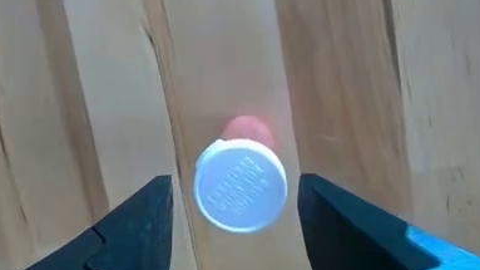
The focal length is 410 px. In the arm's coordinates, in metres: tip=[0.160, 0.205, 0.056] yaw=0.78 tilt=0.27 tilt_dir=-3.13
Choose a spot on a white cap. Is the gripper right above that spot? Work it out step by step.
White cap: at (241, 181)
Going straight down, the gripper lands at: (244, 185)
Error right in the picture ≈ -0.001 m
Error up in the picture ≈ 0.001 m
Picture right, in the arm's axes = (cos(yaw), sin(yaw)) = (cos(0.78), sin(0.78)) = (0.711, 0.703)
Picture up, in the arm's axes = (-sin(yaw), cos(yaw)) = (-0.703, 0.711)
Move = error right × picture right + error up × picture up = -0.001 × (0.711, 0.703) + 0.001 × (-0.703, 0.711) = (-0.001, 0.000) m
Target = tip + move = (0.160, 0.205) + (-0.001, 0.000) = (0.159, 0.205) m
Distance to move = √((-0.001)² + 0.000²) = 0.001 m
Lined up (within 0.02 m)? 0.001 < 0.02, so yes
